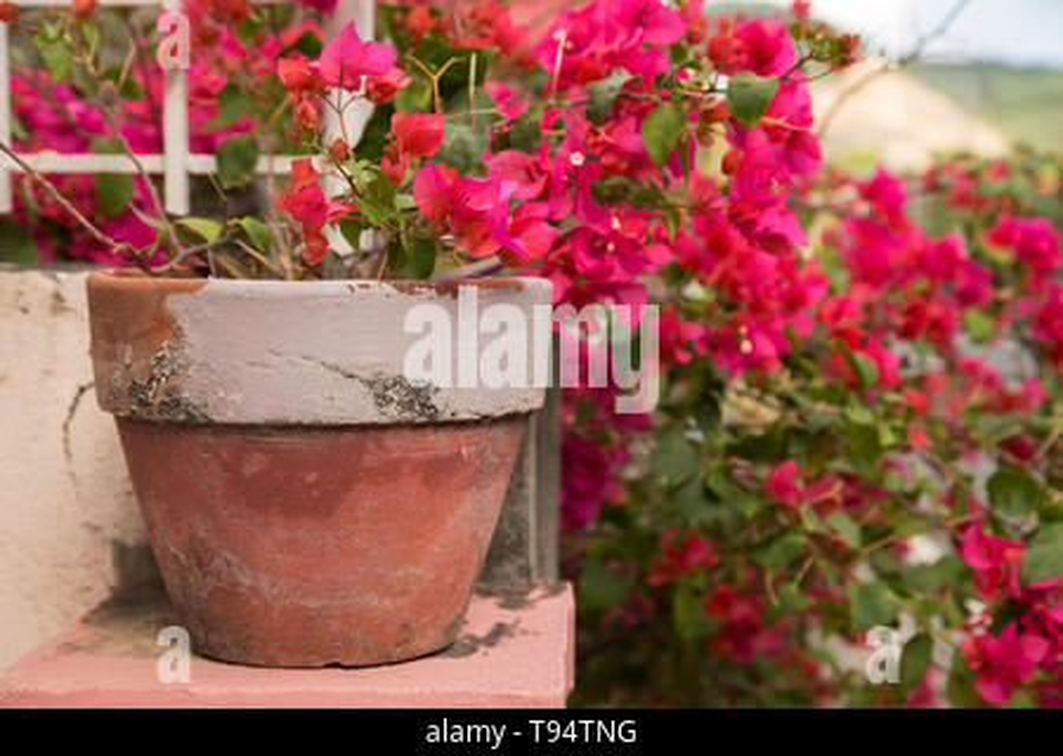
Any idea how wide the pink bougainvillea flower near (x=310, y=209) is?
Approximately 4.4cm.

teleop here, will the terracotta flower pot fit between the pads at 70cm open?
yes

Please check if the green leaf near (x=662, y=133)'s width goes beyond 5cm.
no

